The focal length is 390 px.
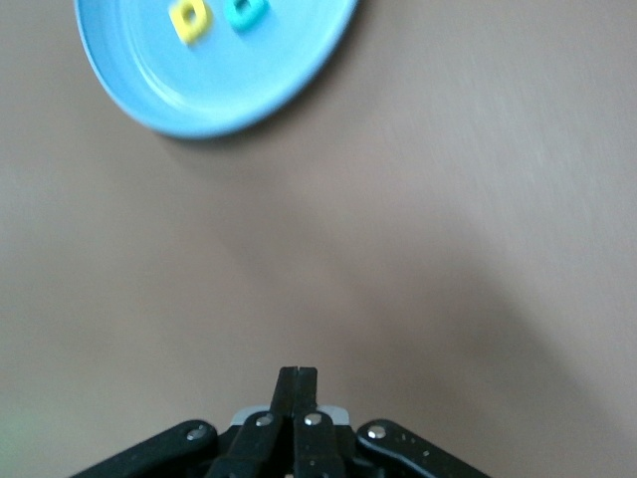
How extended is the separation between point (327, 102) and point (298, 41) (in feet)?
0.119

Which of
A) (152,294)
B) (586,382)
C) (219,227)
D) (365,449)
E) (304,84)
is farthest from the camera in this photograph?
(152,294)

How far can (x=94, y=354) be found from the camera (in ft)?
0.961

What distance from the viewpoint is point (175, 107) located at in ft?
0.783

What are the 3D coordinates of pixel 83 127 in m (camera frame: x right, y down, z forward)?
(-0.177, -0.086, 0.284)

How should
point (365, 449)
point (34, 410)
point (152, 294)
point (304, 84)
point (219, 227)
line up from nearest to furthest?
point (365, 449) < point (304, 84) < point (219, 227) < point (152, 294) < point (34, 410)

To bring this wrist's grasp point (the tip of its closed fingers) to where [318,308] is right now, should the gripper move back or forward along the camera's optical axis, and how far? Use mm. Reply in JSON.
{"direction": "forward", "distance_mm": 64}

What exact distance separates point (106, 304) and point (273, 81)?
0.665 feet

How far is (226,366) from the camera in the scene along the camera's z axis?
253 mm

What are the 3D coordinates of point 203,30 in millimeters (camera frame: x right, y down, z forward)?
(-73, -131, 236)

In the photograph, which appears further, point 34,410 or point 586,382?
point 34,410

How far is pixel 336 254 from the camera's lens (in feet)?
0.730

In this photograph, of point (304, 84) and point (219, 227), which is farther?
point (219, 227)

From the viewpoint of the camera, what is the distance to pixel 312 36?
0.679 feet

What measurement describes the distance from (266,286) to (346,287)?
0.052 meters

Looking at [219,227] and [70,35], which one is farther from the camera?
[70,35]

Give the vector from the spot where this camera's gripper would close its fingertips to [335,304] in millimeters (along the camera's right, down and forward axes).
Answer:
(19, -27, 60)

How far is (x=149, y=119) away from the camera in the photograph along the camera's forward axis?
0.232 metres

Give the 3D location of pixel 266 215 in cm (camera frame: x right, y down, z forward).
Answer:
(-3.4, -1.7, 23.7)

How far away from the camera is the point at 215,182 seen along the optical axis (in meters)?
0.247

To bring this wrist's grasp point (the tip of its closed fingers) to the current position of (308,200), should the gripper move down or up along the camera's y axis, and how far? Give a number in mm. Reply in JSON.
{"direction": "up", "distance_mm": 87}

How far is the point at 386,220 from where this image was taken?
0.212 m

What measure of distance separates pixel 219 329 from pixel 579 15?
257 millimetres

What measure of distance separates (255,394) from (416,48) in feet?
0.735

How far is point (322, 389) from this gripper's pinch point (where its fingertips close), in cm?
7.2

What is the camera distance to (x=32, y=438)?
32.6 centimetres

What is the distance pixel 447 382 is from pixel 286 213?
0.131m
